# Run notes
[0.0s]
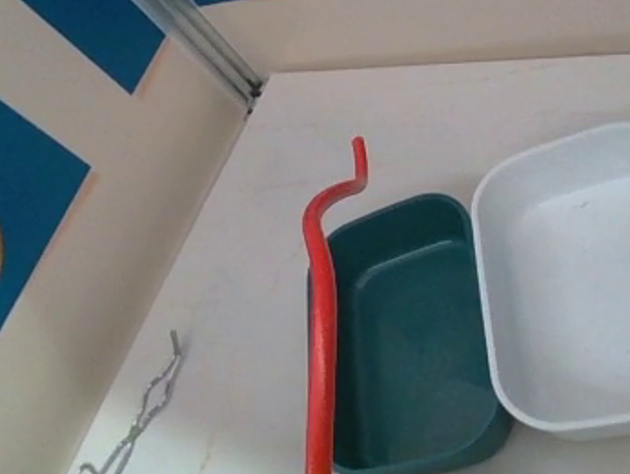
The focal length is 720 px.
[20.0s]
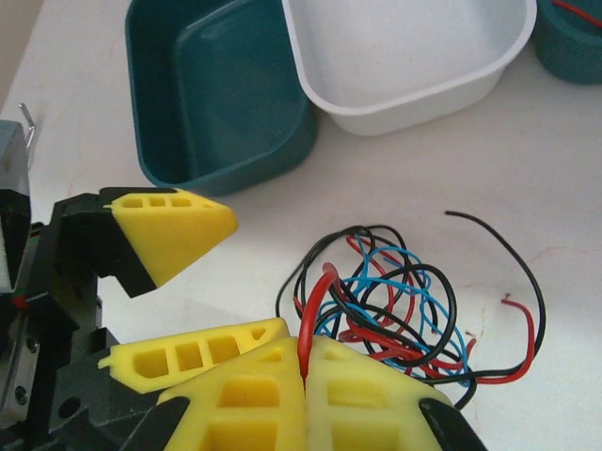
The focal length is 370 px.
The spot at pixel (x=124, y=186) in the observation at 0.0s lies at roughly 923 mm from the camera.
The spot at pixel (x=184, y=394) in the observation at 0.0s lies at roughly 782 mm from the camera.
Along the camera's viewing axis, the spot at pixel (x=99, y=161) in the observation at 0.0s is 893 mm out.
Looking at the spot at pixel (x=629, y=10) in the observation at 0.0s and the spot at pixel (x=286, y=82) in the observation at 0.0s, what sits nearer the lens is the spot at pixel (x=629, y=10) in the observation at 0.0s.
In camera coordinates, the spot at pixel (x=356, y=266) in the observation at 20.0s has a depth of 306 mm.
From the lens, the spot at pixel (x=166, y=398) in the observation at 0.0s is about 793 mm away.
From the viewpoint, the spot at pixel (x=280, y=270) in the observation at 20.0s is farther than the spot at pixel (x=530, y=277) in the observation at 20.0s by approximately 69 mm.
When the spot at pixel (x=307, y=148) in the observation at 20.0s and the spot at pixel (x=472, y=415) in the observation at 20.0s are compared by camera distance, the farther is the spot at pixel (x=307, y=148) in the observation at 20.0s.
